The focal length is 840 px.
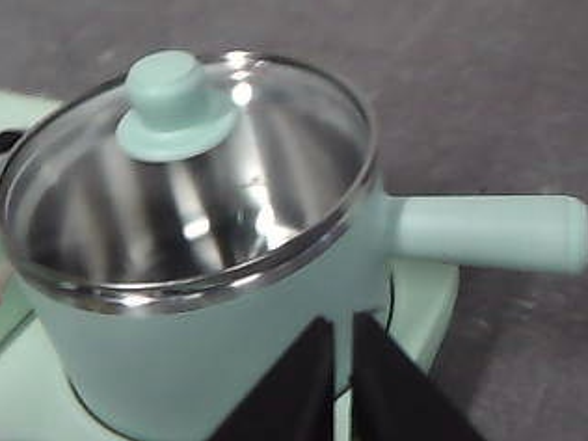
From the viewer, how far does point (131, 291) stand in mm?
294

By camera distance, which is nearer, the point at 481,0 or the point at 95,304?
the point at 95,304

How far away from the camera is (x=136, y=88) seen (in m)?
0.319

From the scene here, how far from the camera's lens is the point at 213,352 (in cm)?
31.0

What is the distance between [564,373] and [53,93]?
47.8 centimetres

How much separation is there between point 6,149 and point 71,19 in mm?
444

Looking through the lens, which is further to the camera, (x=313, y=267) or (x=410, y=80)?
(x=410, y=80)

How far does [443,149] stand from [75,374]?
0.302 m

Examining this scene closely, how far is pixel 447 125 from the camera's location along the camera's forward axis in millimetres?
581

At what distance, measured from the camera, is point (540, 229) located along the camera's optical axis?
32.2cm

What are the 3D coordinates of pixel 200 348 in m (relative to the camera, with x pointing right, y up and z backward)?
(-0.033, -0.046, -0.309)

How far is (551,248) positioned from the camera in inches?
12.65

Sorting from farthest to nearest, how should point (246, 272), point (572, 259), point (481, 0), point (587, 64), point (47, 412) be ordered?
point (481, 0)
point (587, 64)
point (47, 412)
point (572, 259)
point (246, 272)

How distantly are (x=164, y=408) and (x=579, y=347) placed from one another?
0.212 m

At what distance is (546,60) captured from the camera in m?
0.624

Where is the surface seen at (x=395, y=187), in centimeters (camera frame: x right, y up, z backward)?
(6.6, 2.2, -54.0)

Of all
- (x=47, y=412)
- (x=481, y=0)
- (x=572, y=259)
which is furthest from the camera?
(x=481, y=0)

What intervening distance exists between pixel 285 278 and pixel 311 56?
0.416 metres

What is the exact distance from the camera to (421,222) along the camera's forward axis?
33.8 cm

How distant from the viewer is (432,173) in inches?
21.41

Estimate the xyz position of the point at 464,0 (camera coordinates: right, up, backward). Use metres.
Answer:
(0.150, 0.193, -0.720)

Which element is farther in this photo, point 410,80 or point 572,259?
point 410,80

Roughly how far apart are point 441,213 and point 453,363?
0.120 m
